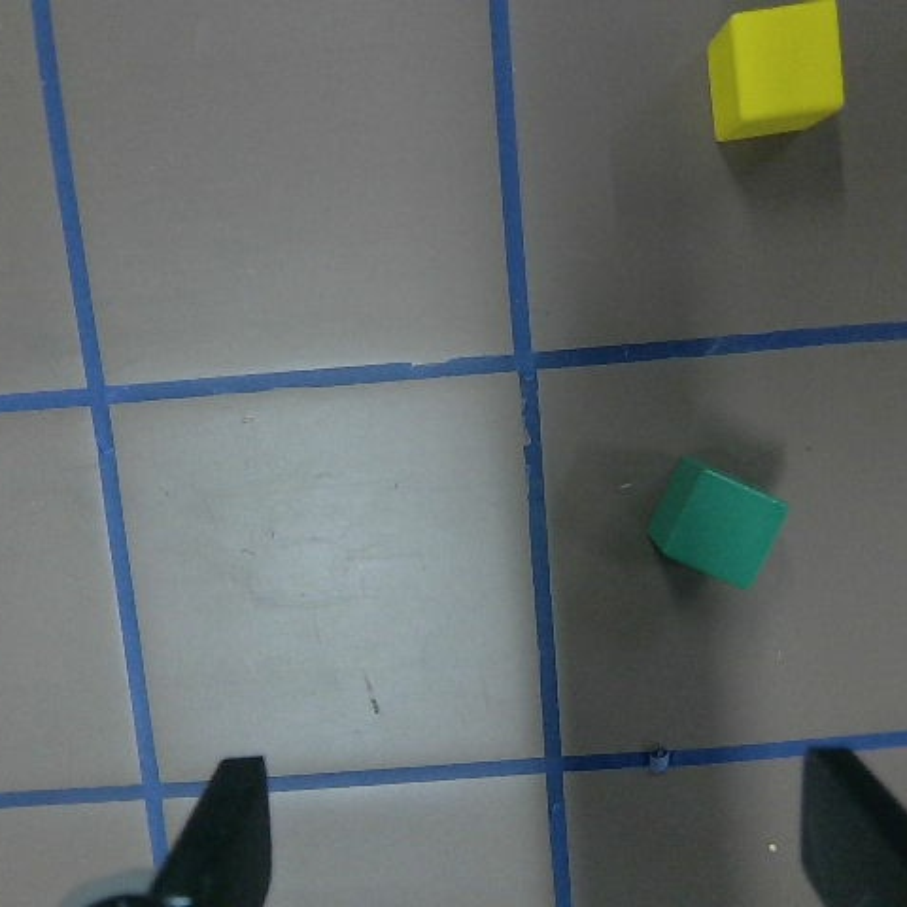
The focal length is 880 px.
Question: If the gripper is at the image centre, which way, right or left, must it move in the image to get away from the yellow block at x=771, y=57?
1: left
2: right
Answer: 1

Question: Reading the image line by line, starting at the top like a page of text, which of the yellow block at x=771, y=57 or the green block at x=713, y=524 comes later?
1: the yellow block
2: the green block
Answer: 2

